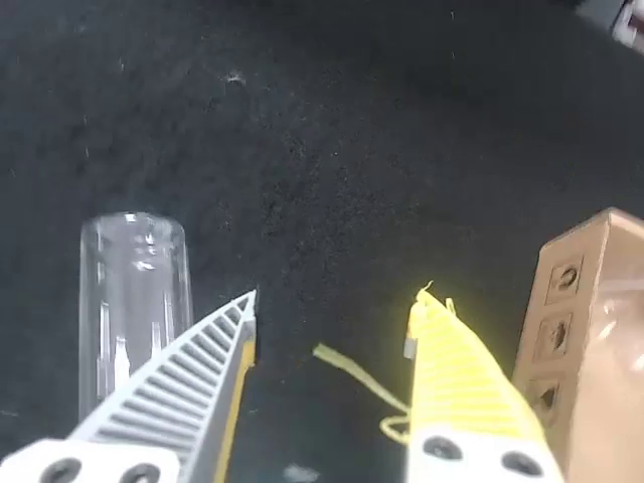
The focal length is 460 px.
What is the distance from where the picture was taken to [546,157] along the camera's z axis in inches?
10.94

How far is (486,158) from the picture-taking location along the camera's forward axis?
0.272 meters

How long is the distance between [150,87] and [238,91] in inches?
1.95

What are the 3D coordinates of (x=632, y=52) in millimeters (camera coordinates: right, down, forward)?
(227, -129, 320)

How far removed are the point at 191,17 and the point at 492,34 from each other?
197 mm

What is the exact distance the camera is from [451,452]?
0.076m

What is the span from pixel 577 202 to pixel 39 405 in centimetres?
29.8

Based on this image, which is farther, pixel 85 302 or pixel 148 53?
pixel 148 53

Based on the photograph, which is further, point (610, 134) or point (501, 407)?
point (610, 134)

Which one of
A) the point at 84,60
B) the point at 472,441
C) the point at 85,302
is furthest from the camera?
the point at 84,60

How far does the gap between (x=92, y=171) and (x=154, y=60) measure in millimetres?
77

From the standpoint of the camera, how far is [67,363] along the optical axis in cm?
20.8

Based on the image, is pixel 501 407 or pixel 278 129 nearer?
pixel 501 407

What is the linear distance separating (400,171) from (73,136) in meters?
0.179

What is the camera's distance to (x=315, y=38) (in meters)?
0.288

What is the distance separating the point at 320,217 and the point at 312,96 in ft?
0.257

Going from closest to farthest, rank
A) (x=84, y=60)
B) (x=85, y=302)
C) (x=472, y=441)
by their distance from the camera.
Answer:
(x=472, y=441) → (x=85, y=302) → (x=84, y=60)

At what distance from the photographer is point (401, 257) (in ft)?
0.799

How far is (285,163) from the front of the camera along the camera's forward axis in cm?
25.4

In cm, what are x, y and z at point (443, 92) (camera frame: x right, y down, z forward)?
(8.3, -9.0, 28.6)

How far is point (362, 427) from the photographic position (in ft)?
0.696

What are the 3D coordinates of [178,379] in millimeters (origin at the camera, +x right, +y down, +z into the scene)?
(-27, 30, 95)

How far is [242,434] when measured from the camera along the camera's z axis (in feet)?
0.675
